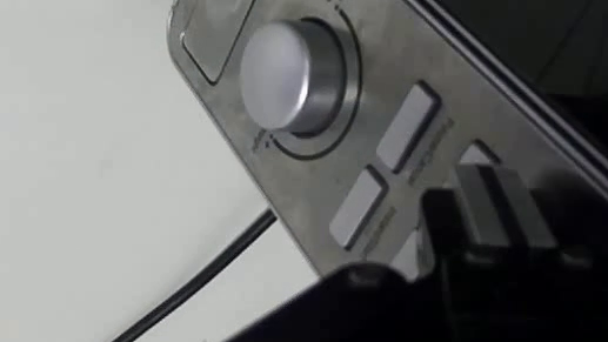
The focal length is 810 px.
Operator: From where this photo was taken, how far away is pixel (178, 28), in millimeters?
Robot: About 271 millimeters.
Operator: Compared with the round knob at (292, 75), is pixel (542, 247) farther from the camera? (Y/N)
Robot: N.
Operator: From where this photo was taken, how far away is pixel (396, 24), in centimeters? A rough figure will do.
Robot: 20 centimeters from the camera.
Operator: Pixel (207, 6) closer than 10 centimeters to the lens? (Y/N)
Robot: N.
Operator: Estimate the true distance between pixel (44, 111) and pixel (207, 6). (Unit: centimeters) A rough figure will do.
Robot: About 8 centimeters, straight-line.
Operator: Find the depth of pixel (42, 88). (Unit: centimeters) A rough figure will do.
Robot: 29 centimeters from the camera.
